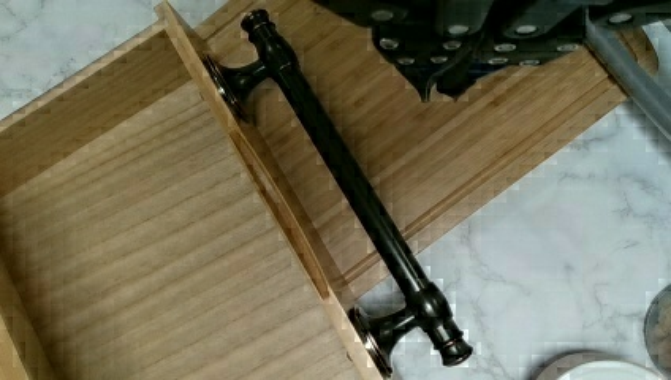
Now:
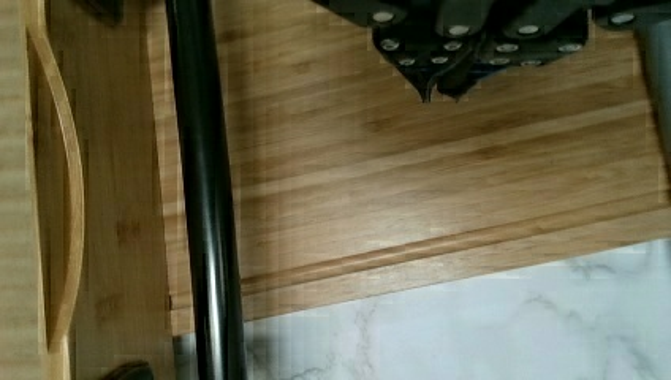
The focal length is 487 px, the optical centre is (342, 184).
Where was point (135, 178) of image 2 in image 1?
[297, 206]
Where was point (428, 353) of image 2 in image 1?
[516, 239]
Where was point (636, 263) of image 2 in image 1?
[612, 128]
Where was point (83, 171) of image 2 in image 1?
[285, 202]
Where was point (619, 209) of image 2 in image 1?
[586, 100]
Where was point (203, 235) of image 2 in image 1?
[366, 208]
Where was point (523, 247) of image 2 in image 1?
[542, 147]
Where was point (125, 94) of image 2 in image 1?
[270, 159]
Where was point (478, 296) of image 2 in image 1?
[530, 191]
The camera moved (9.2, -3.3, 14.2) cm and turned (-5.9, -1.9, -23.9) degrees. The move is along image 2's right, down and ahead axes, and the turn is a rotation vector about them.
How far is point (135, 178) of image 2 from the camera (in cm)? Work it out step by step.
Same point in image 1: (297, 206)
Lens distortion: small
With the camera's turn undone = (297, 206) rotated by (5.9, 1.9, 23.9) degrees = (318, 140)
Parallax in x = 318 - 135 = 183 px
Pixels from centre = 318 - 342 = -24 px
Depth = (focal length * move right - pixels from centre * move ahead) / parallax = (487 * 9.2 - (-24) * 14.2) / 183 = (4480.4 - (-340.8)) / 183 = 4821.2 / 183 = 26.3 cm
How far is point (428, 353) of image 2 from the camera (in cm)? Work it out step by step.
Same point in image 1: (516, 239)
Lens distortion: small
With the camera's turn undone = (516, 239) rotated by (5.9, 1.9, 23.9) degrees = (504, 259)
Parallax in y = 259 - 353 = -94 px
Pixels from centre = 259 - 184 = 75 px
Depth = (focal length * move down - pixels from centre * move ahead) / parallax = (487 * (-3.3) - 75 * 14.2) / (-94) = (-1607.1 - 1065) / (-94) = -2672.1 / (-94) = 28.4 cm
